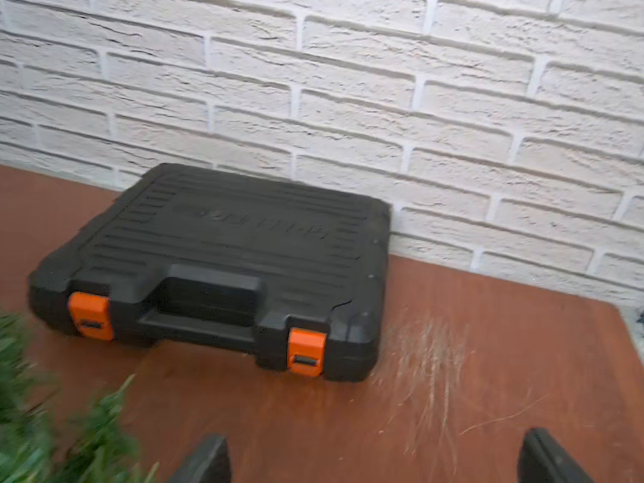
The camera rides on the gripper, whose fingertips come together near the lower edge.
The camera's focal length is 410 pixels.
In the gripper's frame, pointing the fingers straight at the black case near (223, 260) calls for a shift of 176 mm to the left and 159 mm down.
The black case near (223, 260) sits 466 mm from the camera.
